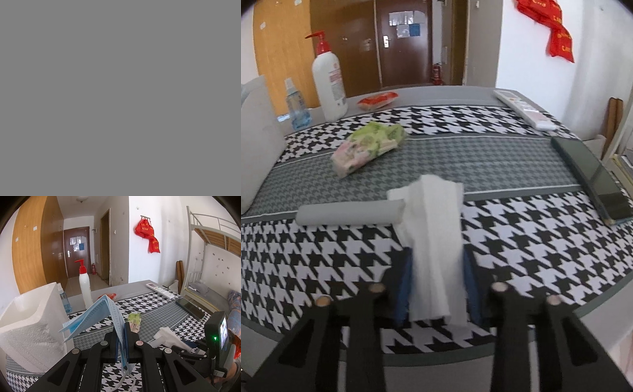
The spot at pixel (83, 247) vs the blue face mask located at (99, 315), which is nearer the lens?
The nearer one is the blue face mask located at (99, 315).
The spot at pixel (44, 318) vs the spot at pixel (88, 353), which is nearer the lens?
The nearer one is the spot at pixel (88, 353).
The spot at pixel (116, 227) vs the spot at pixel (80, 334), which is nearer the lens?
The nearer one is the spot at pixel (80, 334).
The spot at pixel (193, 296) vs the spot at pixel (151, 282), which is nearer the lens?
The nearer one is the spot at pixel (151, 282).
